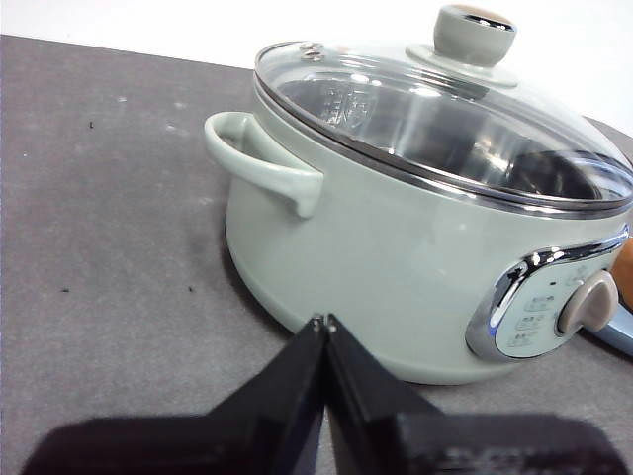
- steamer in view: yep
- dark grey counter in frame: yep
